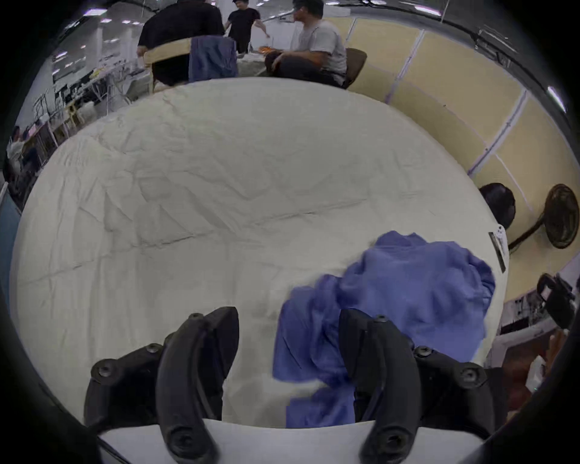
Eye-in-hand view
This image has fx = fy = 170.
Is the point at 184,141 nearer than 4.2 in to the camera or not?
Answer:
no
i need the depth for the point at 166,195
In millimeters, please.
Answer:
171
